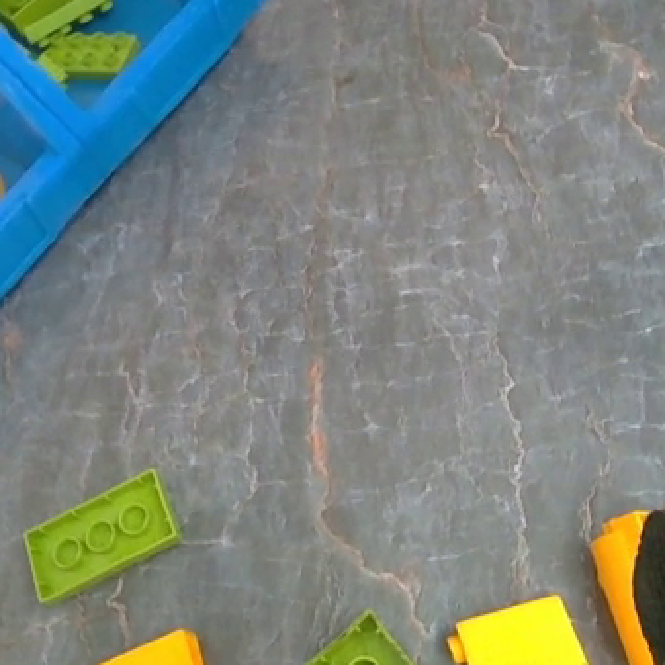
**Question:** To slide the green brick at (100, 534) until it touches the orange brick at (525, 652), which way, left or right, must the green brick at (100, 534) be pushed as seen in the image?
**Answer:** right

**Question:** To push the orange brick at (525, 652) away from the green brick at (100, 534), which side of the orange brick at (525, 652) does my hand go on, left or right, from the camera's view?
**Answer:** left

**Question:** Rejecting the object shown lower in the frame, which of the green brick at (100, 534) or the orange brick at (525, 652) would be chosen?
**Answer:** the green brick

